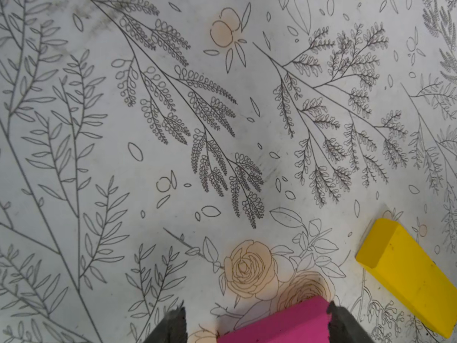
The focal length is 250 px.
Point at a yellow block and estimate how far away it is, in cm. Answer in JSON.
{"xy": [393, 257], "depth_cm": 14.1}
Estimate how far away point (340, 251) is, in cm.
14.5
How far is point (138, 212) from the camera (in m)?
0.102
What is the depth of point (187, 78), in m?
0.106
